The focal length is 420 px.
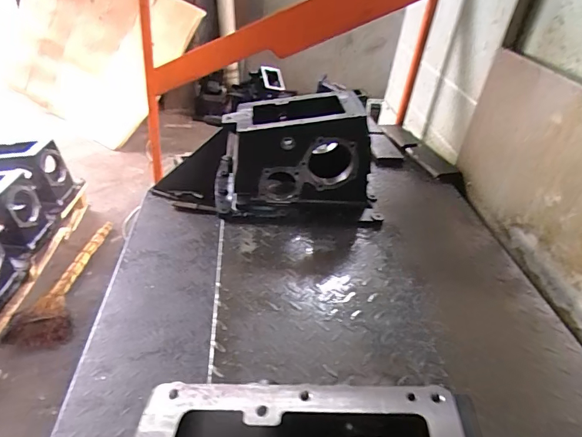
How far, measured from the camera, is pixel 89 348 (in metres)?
0.939

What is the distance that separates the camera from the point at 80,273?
59.51 inches

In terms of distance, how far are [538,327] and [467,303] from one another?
0.121 metres

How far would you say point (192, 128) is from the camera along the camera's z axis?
253.5 cm

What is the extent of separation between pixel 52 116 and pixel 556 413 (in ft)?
8.789

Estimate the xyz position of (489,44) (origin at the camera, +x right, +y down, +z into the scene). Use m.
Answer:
(0.486, -0.426, 1.028)

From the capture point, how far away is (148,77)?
1.258 metres

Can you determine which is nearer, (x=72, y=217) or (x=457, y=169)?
(x=457, y=169)

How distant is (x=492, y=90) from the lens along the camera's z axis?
3.405 ft

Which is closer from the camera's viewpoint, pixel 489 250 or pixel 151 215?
pixel 489 250

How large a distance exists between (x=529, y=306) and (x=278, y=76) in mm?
2113

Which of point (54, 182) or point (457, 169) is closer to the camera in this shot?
point (457, 169)

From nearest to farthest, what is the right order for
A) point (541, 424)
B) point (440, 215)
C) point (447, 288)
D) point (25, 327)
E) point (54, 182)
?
point (541, 424)
point (447, 288)
point (440, 215)
point (25, 327)
point (54, 182)

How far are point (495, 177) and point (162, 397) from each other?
0.928 meters

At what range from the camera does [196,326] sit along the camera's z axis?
1.009m

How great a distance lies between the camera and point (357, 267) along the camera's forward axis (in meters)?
0.814

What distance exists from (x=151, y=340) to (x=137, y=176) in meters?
1.388

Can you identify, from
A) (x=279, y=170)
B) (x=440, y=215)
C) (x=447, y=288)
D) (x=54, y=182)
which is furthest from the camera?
(x=54, y=182)

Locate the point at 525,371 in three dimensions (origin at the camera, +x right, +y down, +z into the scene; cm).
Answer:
(36.4, 23.8, 65.0)

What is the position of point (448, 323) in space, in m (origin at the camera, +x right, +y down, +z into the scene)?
(0.271, 0.181, 0.718)

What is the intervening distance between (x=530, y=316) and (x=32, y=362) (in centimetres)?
131.1

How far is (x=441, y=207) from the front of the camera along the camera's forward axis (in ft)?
3.375

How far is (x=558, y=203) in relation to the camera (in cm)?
80.3
